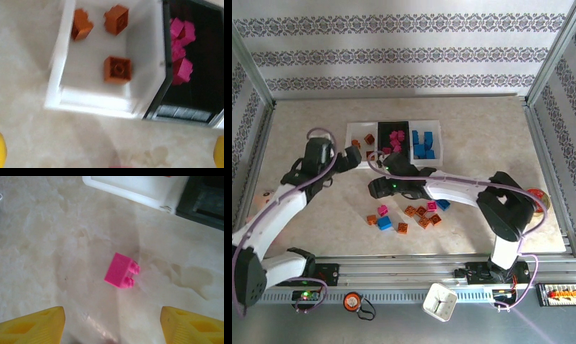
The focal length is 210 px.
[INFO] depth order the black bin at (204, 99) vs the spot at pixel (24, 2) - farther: the black bin at (204, 99)
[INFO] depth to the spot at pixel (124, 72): 0.284 meters
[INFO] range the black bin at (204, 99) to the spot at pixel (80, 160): 0.202 meters
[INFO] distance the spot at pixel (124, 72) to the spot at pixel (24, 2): 0.165 meters
